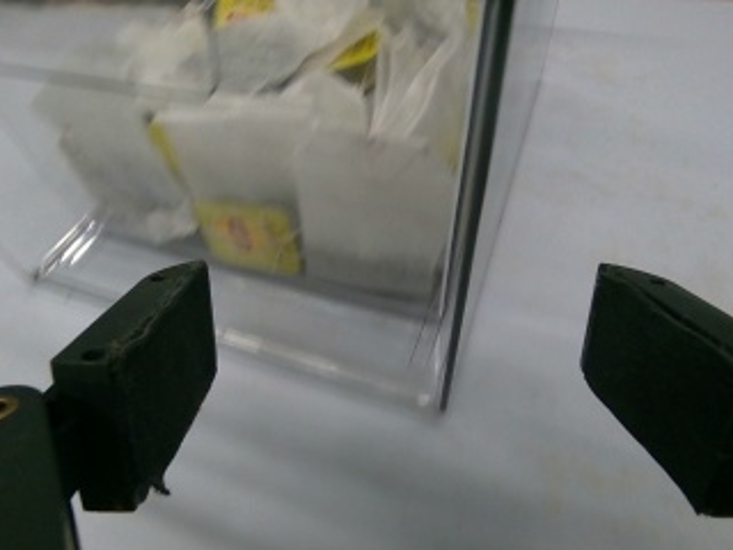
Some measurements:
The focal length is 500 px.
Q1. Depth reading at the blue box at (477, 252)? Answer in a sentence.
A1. I can't tell, because I don't see any blue box.

Q2. From this vantage point, how far off is the box at (250, 173)? Tell me briefly.
A2. 0.130 m or so.

